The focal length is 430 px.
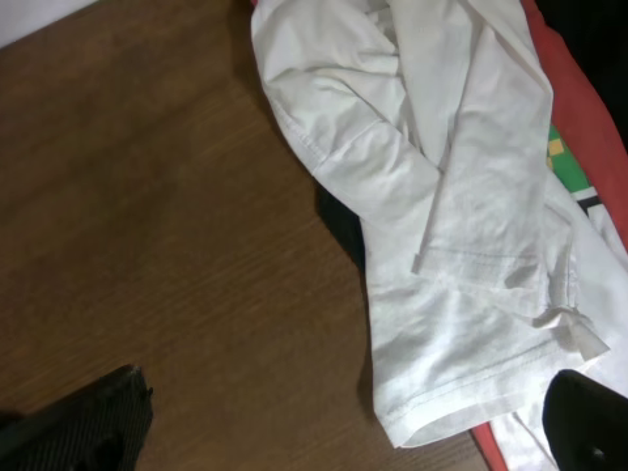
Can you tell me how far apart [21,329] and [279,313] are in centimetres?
17.2

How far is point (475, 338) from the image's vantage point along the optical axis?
256 mm

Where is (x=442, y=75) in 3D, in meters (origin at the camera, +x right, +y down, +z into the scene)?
(0.082, -0.101, 0.261)

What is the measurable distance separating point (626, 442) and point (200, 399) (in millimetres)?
264

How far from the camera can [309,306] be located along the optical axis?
0.291 m

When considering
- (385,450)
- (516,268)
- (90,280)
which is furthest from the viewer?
(90,280)

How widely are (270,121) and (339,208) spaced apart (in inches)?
3.23

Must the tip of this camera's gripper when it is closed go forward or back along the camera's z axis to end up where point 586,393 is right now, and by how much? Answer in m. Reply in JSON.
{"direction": "back", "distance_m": 0.018}

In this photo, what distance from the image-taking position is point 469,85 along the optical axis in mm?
258

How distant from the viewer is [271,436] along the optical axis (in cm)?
28.0

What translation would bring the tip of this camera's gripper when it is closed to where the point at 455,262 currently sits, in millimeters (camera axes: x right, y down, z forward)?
(81, -18, 164)

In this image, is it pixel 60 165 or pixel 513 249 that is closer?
pixel 513 249

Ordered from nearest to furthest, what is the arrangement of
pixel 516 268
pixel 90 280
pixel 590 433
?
pixel 590 433 < pixel 516 268 < pixel 90 280

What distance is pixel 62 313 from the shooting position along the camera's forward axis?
0.298 m

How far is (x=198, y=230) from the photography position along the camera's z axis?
0.989 feet

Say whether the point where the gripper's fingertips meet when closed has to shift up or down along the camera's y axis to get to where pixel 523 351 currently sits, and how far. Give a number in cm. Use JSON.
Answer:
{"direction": "down", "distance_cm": 3.5}

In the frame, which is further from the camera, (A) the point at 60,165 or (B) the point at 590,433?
(A) the point at 60,165

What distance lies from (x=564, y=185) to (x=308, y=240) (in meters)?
0.172

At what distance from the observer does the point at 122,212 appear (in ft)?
1.003

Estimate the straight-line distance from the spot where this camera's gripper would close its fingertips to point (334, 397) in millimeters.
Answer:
201

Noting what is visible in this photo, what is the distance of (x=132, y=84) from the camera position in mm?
319

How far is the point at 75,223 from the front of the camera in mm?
306

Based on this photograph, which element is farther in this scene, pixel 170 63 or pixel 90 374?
pixel 170 63

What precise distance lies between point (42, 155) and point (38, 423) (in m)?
0.300

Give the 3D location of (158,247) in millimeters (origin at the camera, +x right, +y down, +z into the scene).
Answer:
(-106, 9, 301)

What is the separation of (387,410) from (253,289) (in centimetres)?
11.8

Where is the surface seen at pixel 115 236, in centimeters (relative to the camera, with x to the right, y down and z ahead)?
(-13.6, 0.0, 30.3)
